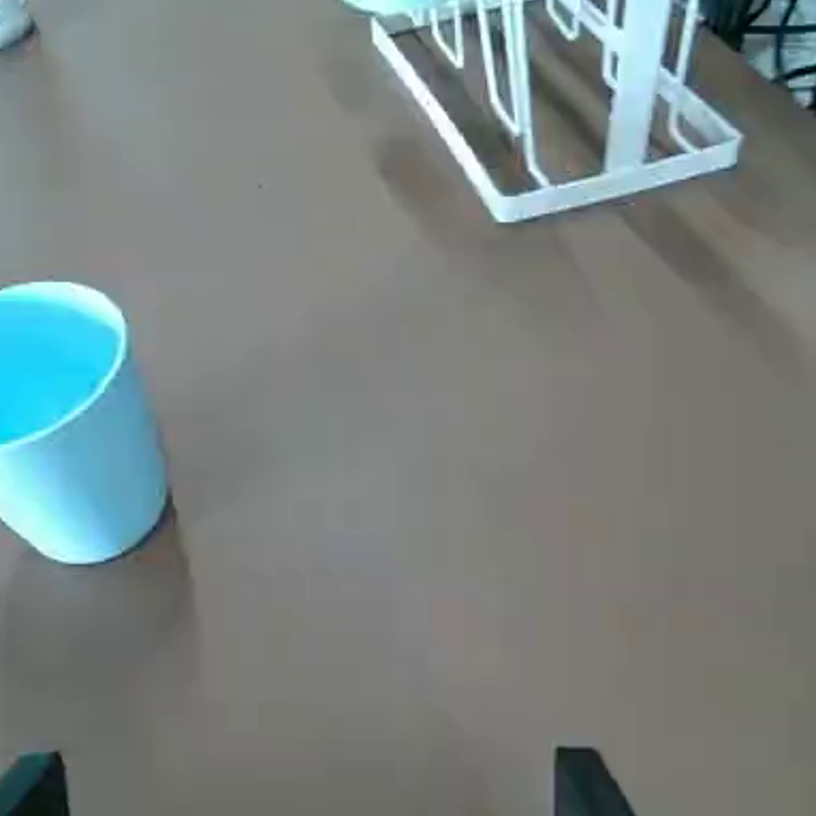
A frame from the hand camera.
<question>What move in the gripper's own frame would carry the fingertips to the blue cup @ (16,391) (millimetres)? Leave out the unit. Count right and up and forward as positive.</question>
<answer>(-122, 64, 161)</answer>
